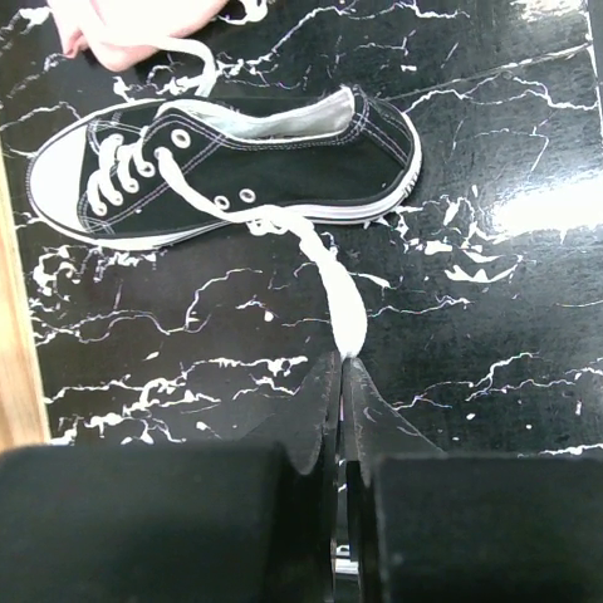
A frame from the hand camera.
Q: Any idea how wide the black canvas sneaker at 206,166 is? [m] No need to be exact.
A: 0.06 m
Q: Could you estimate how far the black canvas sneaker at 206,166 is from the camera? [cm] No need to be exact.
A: 25 cm
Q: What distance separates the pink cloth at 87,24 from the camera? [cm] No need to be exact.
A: 31 cm
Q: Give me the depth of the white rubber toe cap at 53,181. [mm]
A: 303 mm
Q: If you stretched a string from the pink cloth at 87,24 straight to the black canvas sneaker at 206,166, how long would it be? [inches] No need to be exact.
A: 6 in
